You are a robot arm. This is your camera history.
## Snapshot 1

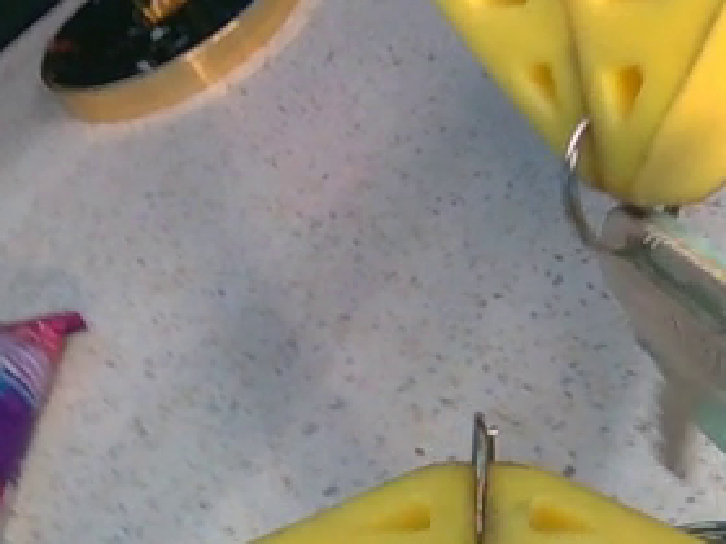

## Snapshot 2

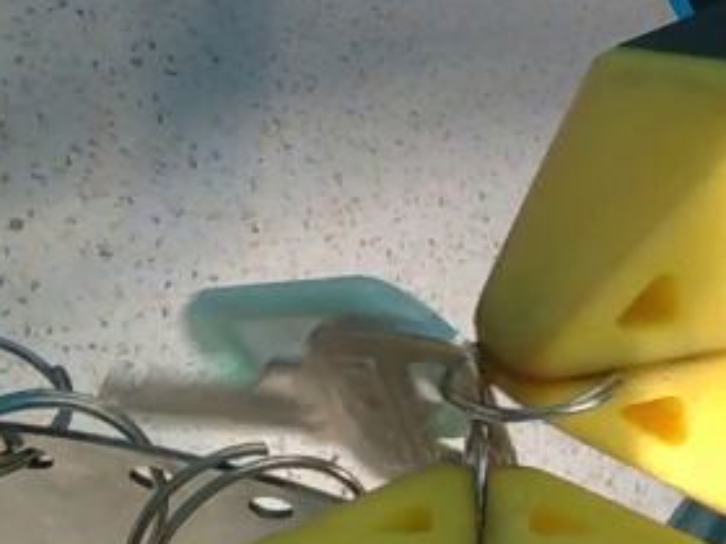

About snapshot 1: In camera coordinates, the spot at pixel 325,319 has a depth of 367 millimeters.
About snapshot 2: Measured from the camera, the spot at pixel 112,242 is 275 millimeters away.
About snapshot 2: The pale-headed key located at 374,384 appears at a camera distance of 111 millimeters.
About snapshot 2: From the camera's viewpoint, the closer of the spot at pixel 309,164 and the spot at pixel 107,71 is the spot at pixel 107,71.
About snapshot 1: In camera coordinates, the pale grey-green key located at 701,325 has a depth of 109 millimeters.
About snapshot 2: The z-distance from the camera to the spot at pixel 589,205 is 99 millimeters.
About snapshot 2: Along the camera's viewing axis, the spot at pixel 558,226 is 102 millimeters out.
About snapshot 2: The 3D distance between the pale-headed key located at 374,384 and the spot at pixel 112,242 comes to 178 millimeters.
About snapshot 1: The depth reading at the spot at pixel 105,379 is 399 millimeters.
